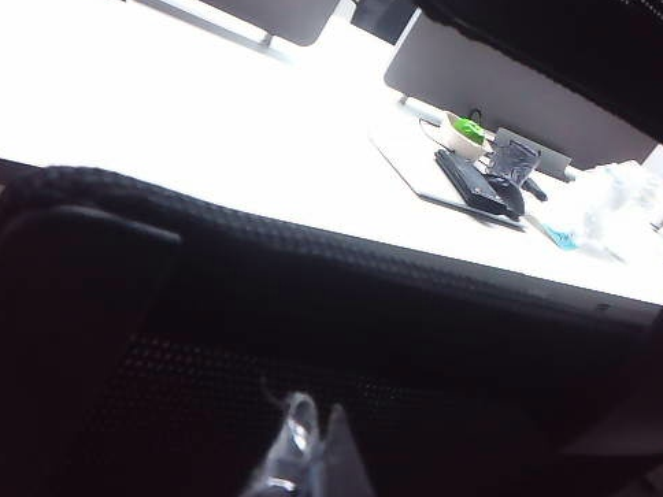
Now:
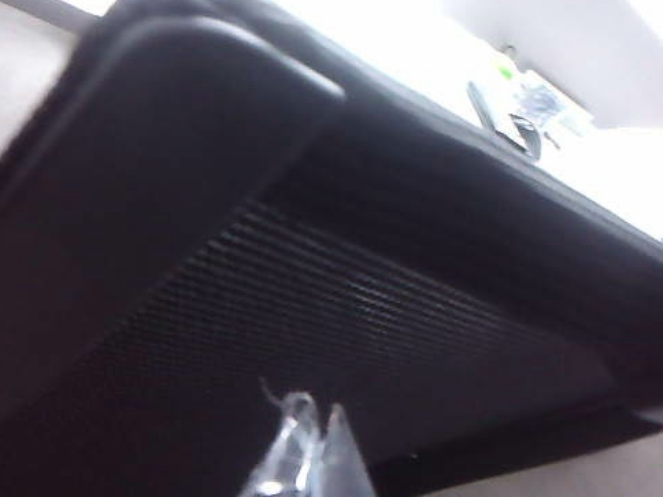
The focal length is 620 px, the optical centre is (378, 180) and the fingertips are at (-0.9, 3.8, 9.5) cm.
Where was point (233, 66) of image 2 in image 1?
[88, 238]
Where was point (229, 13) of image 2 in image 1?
[78, 197]
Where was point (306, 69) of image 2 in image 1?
[145, 226]
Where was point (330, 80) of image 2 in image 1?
[168, 230]
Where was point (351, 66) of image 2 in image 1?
[187, 214]
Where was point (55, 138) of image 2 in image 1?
out of view
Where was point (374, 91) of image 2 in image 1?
[209, 230]
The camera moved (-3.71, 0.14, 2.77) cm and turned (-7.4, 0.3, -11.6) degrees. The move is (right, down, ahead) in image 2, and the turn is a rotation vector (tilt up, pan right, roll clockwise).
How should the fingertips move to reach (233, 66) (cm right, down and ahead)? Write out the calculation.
In image 1: (88, 238)
Lens distortion: small
Without the rotation = (88, 238) rotated by (7.4, -0.3, 11.6) degrees = (86, 98)
Parallax in x = 86 - 233 = -147 px
Pixels from centre = 86 - 378 = -292 px
Depth = (focal length · move right - pixels from centre · move ahead) / parallax = (620 · (-3.71) - (-292) · 2.77) / (-147) = (-2300.2 - (-808.84)) / (-147) = -1491.36 / (-147) = 10.1 cm
Right of the camera = (x - centre x) · depth / focal length = (233 - 378) · 10.1 / 620 = -2.4 cm
Down from the camera = (y - centre y) · depth / focal length = (66 - 180) · 10.1 / 620 = -1.9 cm
Offset = (right, down, depth) - fingertips = (-2.4, -1.9, 10.1) - (-0.9, 3.8, 9.5) = (-1.5, -5.7, 0.6) cm
Would the fingertips close on that exact spot? no
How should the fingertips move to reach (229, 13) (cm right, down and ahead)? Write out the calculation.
In image 1: (78, 197)
Lens distortion: small
Without the rotation = (78, 197) rotated by (7.4, -0.3, 11.6) degrees = (82, 55)
Parallax in x = 82 - 229 = -147 px
Pixels from centre = 82 - 378 = -296 px
Depth = (focal length · move right - pixels from centre · move ahead) / parallax = (620 · (-3.71) - (-296) · 2.77) / (-147) = (-2300.2 - (-819.92)) / (-147) = -1480.28 / (-147) = 10.1 cm
Right of the camera = (x - centre x) · depth / focal length = (229 - 378) · 10.1 / 620 = -2.4 cm
Down from the camera = (y - centre y) · depth / focal length = (13 - 180) · 10.1 / 620 = -2.7 cm
Offset = (right, down, depth) - fingertips = (-2.4, -2.7, 10.1) - (-0.9, 3.8, 9.5) = (-1.5, -6.5, 0.6) cm
Would the fingertips close on that exact spot? no
